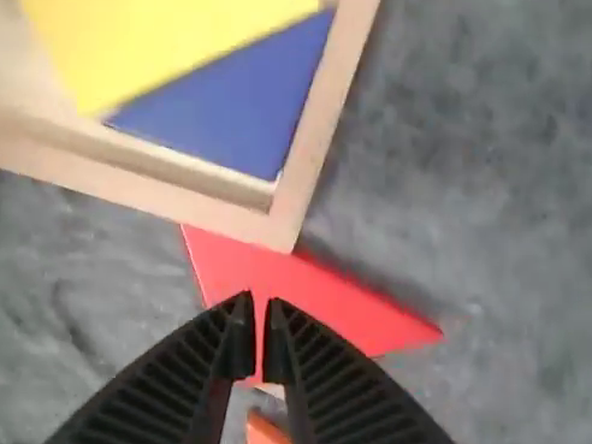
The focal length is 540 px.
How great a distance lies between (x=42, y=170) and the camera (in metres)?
0.157

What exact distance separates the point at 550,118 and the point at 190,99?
102 millimetres

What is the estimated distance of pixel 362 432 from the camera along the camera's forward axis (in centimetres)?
8.6

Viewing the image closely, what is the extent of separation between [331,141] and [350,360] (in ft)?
0.238

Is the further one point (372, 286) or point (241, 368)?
point (372, 286)

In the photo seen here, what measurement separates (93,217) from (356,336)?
3.49 inches

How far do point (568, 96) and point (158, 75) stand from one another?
11.4 centimetres

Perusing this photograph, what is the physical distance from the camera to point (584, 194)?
16.1 centimetres

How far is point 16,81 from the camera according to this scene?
15.3 centimetres

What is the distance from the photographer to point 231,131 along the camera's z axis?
0.506 ft

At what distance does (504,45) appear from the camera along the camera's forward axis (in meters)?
0.149

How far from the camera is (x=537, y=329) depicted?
17.4 centimetres

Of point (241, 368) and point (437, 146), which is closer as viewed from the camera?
point (241, 368)

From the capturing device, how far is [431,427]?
87mm

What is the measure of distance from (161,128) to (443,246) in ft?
0.298

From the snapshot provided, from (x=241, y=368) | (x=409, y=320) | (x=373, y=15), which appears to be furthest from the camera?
(x=409, y=320)

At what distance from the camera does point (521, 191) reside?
0.529ft

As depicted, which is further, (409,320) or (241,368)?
(409,320)

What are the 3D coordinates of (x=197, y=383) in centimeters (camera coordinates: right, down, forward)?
(-1.8, 2.9, 9.8)

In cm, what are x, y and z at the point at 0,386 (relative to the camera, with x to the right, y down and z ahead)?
(-10.0, 5.6, 18.5)

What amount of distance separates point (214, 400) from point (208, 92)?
86mm

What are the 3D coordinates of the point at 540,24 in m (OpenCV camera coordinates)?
(0.066, -0.053, 0.147)

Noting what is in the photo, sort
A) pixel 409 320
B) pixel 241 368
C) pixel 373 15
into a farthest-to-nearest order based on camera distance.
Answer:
pixel 409 320 → pixel 373 15 → pixel 241 368
